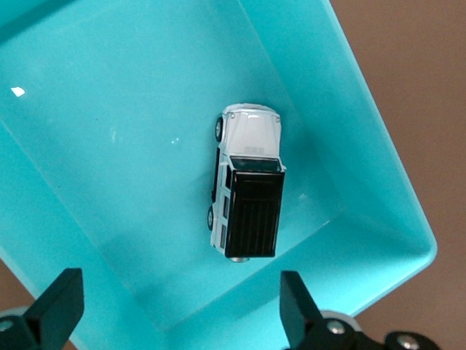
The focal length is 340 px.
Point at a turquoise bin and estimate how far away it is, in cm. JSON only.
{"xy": [86, 66], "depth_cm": 27.1}
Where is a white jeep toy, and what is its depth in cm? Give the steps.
Location: (242, 217)
Opposite edges: (240, 261), (253, 105)
Apparent span = √((253 − 240)² + (261 − 105)²) = 157 px
Actual span ≈ 13.0 cm
Depth = focal length × actual span / apparent span = 340 × 13.0 / 157 = 28.2 cm
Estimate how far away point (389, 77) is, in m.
0.321
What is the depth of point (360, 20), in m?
0.306
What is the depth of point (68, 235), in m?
0.263
